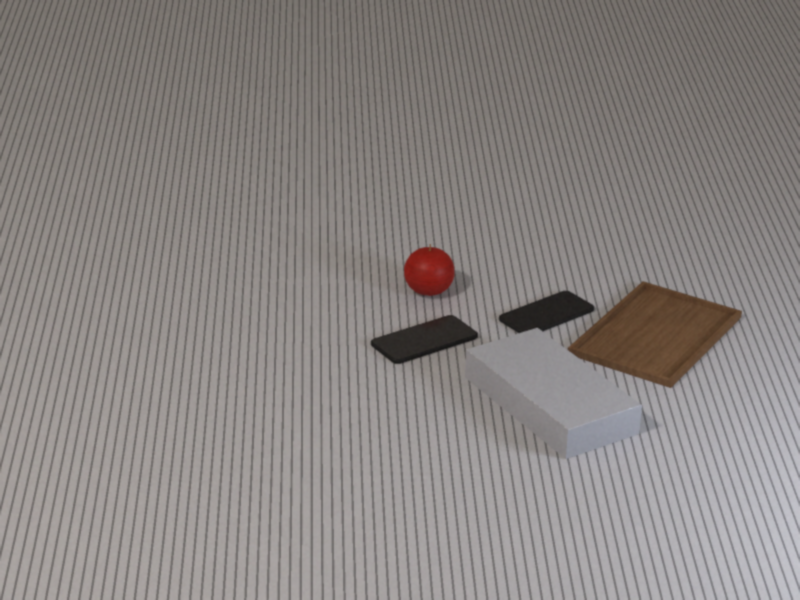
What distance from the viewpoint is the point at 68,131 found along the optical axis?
3.49 metres

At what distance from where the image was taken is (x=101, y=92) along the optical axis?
11.958 ft

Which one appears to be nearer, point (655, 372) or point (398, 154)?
point (655, 372)

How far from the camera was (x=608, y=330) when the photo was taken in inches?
114.29

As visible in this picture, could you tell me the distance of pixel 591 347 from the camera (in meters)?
2.86

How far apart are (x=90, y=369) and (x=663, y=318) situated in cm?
84.8

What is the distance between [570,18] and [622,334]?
1.30 metres

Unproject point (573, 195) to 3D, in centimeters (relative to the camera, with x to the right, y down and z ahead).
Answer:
(29.1, -17.5, 330.7)

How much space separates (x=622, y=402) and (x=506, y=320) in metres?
0.32

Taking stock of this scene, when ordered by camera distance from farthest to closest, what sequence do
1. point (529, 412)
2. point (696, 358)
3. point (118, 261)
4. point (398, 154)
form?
point (398, 154) → point (118, 261) → point (696, 358) → point (529, 412)

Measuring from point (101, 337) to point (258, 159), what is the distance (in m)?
0.65

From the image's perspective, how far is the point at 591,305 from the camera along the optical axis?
2958mm

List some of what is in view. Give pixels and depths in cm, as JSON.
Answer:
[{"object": "tray", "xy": [655, 334], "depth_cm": 289.6}]

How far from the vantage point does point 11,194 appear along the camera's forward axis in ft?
10.70

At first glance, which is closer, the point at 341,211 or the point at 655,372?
the point at 655,372

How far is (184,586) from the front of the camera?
2347mm

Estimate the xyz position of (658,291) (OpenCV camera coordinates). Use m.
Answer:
(0.395, -0.013, 3.007)

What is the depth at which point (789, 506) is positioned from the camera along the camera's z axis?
252.2cm
